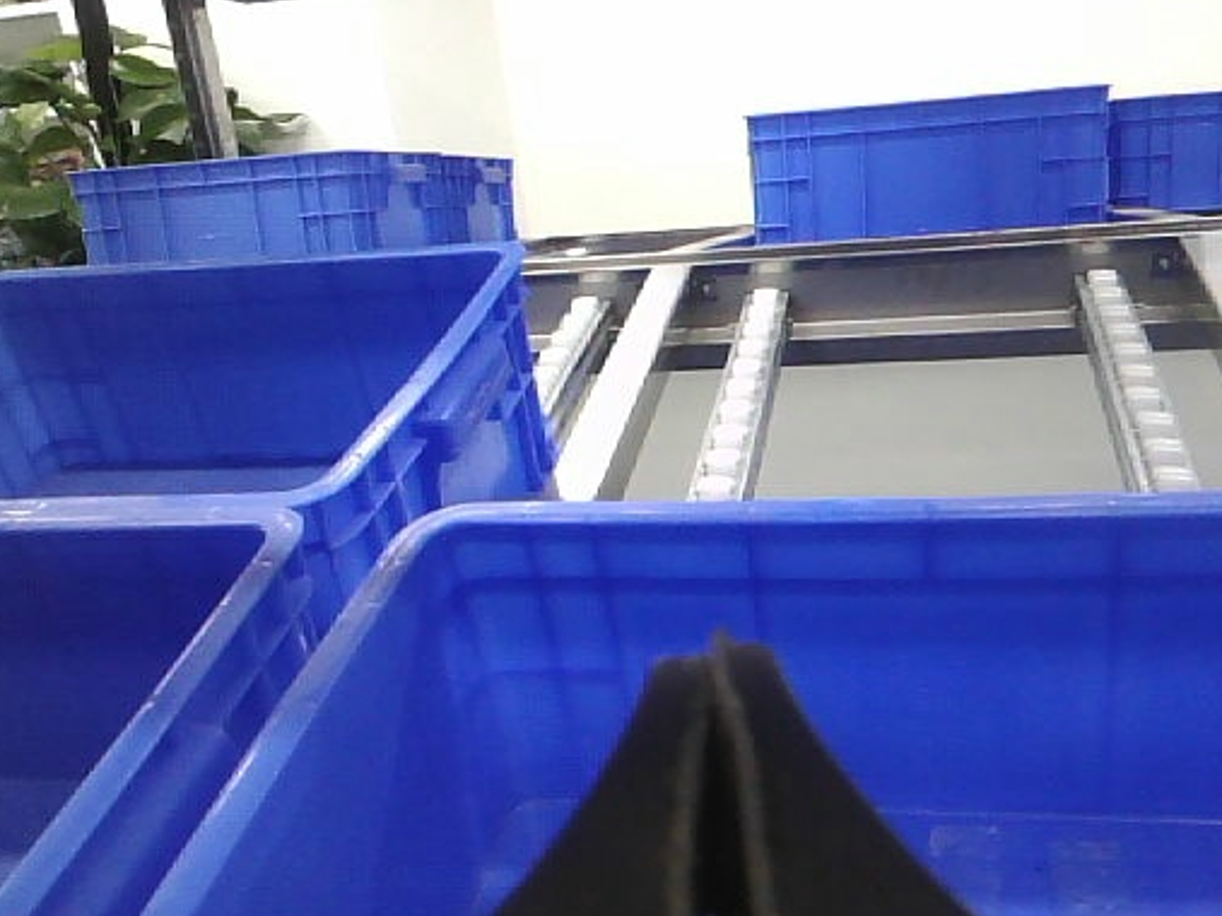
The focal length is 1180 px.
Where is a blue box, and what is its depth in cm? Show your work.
Location: (345, 201)
Endpoints: (83, 221), (509, 190)
Apparent size = sqrt((509 - 83)^2 + (221 - 190)^2) = 427 px
Physical size: about 59.9 cm
Distance = focal length * physical size / apparent size = 1180 * 59.9 / 427 = 165.5 cm
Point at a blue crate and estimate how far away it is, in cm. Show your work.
Location: (1003, 160)
Endpoints: (752, 180), (1106, 153)
Apparent size = sqrt((1106 - 752)^2 + (180 - 153)^2) = 355 px
Physical size: about 40.1 cm
Distance = focal length * physical size / apparent size = 1180 * 40.1 / 355 = 133.3 cm
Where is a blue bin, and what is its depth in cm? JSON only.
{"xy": [114, 654], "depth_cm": 55.7}
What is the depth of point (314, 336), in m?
0.832
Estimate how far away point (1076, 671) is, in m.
0.469
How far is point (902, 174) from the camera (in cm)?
137.8
